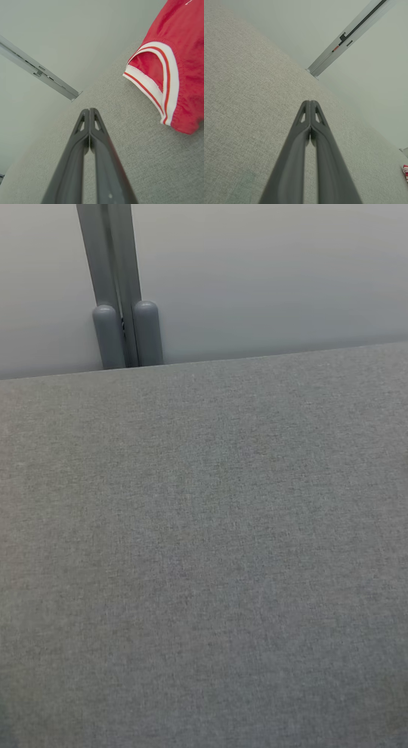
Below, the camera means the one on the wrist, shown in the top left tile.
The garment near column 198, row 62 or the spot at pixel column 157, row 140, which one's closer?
The garment near column 198, row 62.
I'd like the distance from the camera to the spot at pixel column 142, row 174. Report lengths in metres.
~0.182 m.
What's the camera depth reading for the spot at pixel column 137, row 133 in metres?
~0.218 m.
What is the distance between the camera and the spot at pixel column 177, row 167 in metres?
~0.162 m.
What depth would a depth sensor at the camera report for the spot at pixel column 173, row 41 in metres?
~0.178 m.
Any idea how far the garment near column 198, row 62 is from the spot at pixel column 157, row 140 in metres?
~0.103 m.
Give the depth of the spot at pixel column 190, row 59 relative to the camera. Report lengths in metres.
~0.151 m.
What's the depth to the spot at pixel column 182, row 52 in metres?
~0.161 m.
